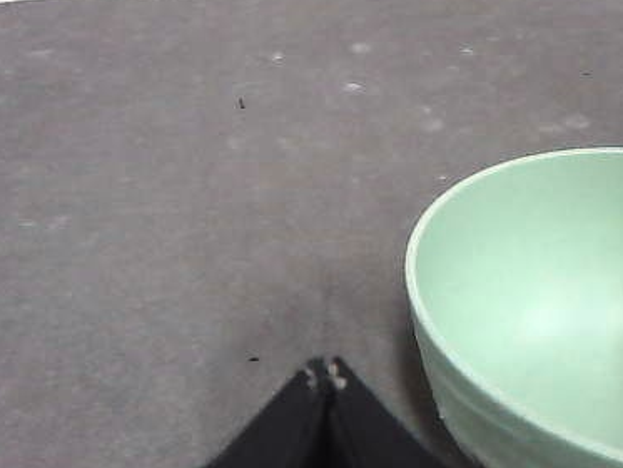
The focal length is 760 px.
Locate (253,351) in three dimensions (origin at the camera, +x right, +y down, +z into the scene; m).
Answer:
(-0.024, 0.049, 0.316)

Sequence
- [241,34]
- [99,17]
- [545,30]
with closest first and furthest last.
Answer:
[545,30] < [241,34] < [99,17]

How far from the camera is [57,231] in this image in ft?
1.314

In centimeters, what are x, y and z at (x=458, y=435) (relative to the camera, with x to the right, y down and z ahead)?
(4.3, 5.9, 22.1)

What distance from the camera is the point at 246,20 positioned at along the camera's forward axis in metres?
0.664

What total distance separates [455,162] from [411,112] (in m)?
0.072

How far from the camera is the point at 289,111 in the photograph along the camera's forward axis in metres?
0.506

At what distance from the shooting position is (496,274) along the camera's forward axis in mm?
283

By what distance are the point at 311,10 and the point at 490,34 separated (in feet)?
0.545

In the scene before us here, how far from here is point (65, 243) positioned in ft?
1.283

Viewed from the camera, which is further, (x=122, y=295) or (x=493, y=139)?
(x=493, y=139)

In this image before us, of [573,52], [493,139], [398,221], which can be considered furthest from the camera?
[573,52]

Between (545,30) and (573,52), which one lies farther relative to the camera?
(545,30)

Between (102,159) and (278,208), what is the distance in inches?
5.03

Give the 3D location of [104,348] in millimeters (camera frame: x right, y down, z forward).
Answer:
(-88, 49, 324)

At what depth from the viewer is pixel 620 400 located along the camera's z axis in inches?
10.78

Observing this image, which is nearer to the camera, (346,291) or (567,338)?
(567,338)

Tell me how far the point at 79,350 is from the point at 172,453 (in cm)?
7.5

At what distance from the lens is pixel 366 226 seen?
386 mm

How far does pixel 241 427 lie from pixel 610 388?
5.39 inches

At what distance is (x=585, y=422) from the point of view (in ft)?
0.879

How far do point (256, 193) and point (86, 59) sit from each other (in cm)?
26.6

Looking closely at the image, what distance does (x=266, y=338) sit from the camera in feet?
1.058
